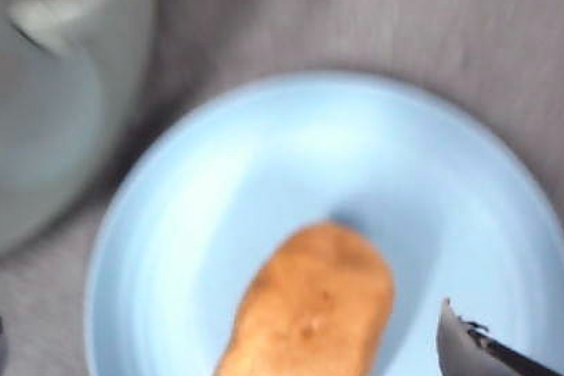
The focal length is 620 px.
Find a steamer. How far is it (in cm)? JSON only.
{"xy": [51, 90], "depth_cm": 22.6}
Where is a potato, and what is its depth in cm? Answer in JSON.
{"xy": [306, 340], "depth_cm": 22.8}
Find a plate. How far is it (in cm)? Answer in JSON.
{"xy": [190, 230], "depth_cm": 29.1}
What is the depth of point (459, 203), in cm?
27.1
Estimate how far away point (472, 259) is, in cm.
26.8
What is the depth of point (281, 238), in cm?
28.6
